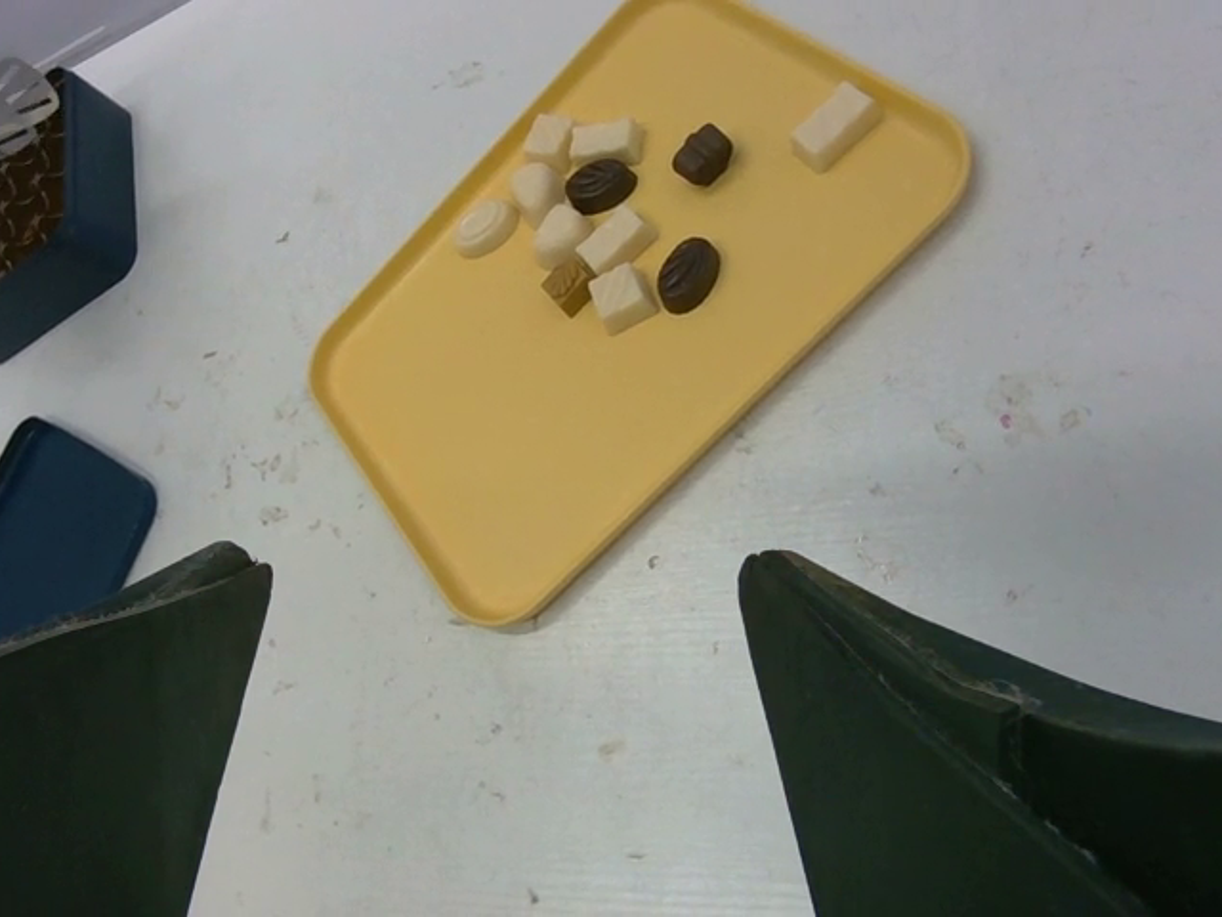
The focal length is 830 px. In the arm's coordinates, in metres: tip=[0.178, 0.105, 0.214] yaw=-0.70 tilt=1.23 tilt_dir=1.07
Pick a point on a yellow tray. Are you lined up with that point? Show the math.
Yellow tray: at (524, 425)
Going straight down, the gripper lands at: (766, 647)
Gap right in the picture ≈ -0.110 m
Gap up in the picture ≈ 0.113 m
Picture right, in the arm's axes = (cos(yaw), sin(yaw)) = (cos(-0.70), sin(-0.70)) = (0.765, -0.644)
Picture up, in the arm's axes = (-sin(yaw), cos(yaw)) = (0.644, 0.765)
Move = gap right × picture right + gap up × picture up = -0.110 × (0.765, -0.644) + 0.113 × (0.644, 0.765) = (-0.011, 0.157) m
New position = tip + move = (0.178, 0.105) + (-0.011, 0.157) = (0.167, 0.262) m
Distance to move = √((-0.011)² + 0.157²) = 0.157 m
Lined up (within 0.02 m)? 0.157 ≥ 0.02, so no
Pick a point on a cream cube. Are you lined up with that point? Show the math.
Cream cube: at (625, 234)
Going straight down, the gripper lands at: (766, 647)
Gap right in the picture ≈ -0.046 m
Gap up in the picture ≈ 0.196 m
Picture right, in the arm's axes = (cos(yaw), sin(yaw)) = (cos(-0.70), sin(-0.70)) = (0.765, -0.644)
Picture up, in the arm's axes = (-sin(yaw), cos(yaw)) = (0.644, 0.765)
Move = gap right × picture right + gap up × picture up = -0.046 × (0.765, -0.644) + 0.196 × (0.644, 0.765) = (0.091, 0.180) m
New position = tip + move = (0.178, 0.105) + (0.091, 0.180) = (0.269, 0.285) m
Distance to move = √(0.091² + 0.180²) = 0.202 m
Lined up (within 0.02 m)? 0.202 ≥ 0.02, so no
